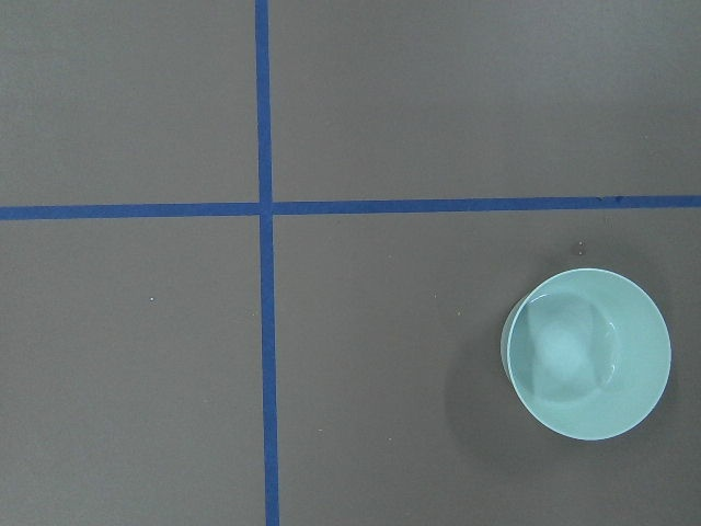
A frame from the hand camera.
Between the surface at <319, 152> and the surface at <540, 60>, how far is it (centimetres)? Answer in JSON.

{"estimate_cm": 19.8}

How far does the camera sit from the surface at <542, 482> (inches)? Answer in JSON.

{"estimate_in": 15.9}

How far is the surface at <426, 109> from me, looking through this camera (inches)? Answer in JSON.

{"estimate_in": 16.1}

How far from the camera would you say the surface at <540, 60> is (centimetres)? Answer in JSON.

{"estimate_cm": 41.8}

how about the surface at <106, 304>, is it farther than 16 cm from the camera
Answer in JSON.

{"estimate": true}

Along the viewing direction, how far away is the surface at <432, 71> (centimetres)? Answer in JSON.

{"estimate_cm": 41.1}

